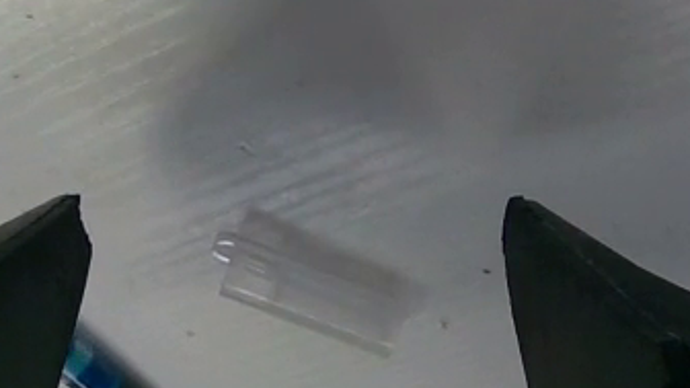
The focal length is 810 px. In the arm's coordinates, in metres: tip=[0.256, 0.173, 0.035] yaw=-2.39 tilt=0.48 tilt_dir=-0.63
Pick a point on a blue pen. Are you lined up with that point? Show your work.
Blue pen: at (103, 382)
Going straight down, the gripper lands at: (308, 162)
Gap right in the image: about -0.050 m
Gap up in the image: about -0.058 m
Image right, in the arm's axes = (cos(yaw), sin(yaw)) = (cos(-2.39), sin(-2.39)) = (-0.731, -0.683)
Image up, in the arm's axes = (-sin(yaw), cos(yaw)) = (0.683, -0.731)
Move = gap right * image right + gap up * image up = -0.050 * (-0.731, -0.683) + (-0.058) * (0.683, -0.731) = (-0.003, 0.077) m
New position = tip + move = (0.256, 0.173) + (-0.003, 0.077) = (0.253, 0.250) m
Distance to move = sqrt((-0.003)^2 + 0.077^2) = 0.077 m
Lined up (within 0.02 m)? 0.077 >= 0.02, so no
